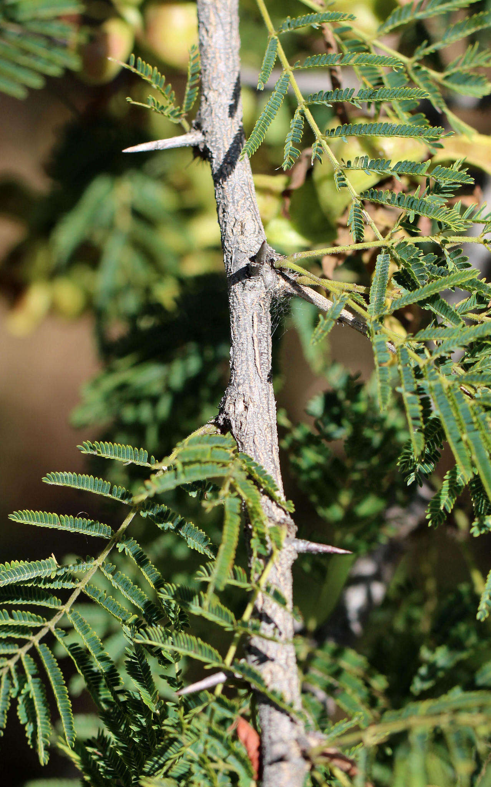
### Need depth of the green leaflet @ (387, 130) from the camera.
6.9 inches

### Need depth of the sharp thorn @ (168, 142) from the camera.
7.5 inches

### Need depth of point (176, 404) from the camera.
11.1 inches

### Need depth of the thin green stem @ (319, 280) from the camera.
6.5 inches

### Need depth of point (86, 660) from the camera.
7.1 inches

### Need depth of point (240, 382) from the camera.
6.9 inches

